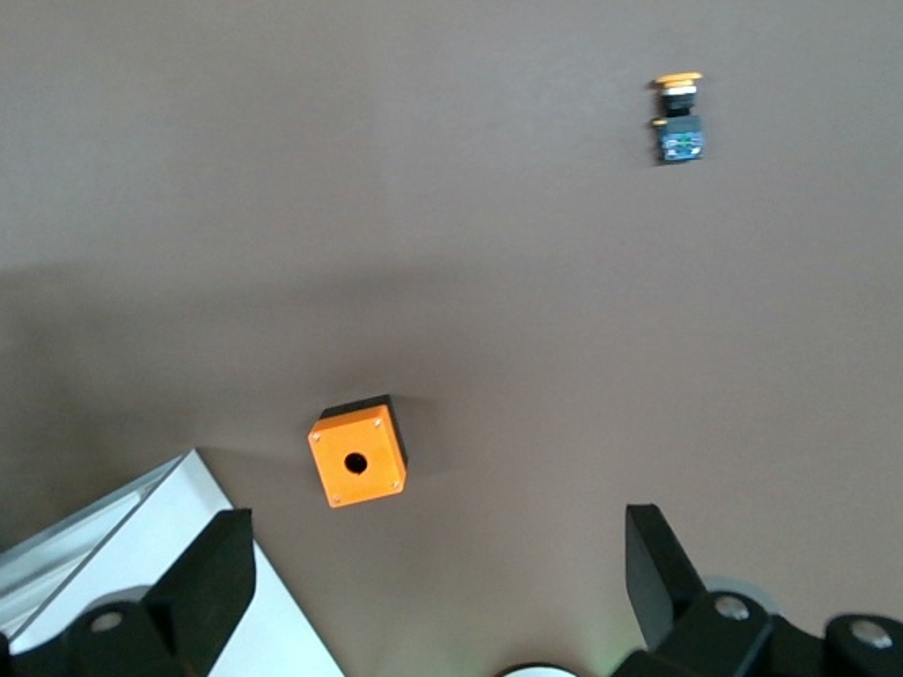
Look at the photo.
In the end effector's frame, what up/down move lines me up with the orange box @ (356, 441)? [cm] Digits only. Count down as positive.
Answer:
13.1
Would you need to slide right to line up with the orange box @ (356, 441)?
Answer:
no
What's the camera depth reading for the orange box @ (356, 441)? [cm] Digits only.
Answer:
58.6
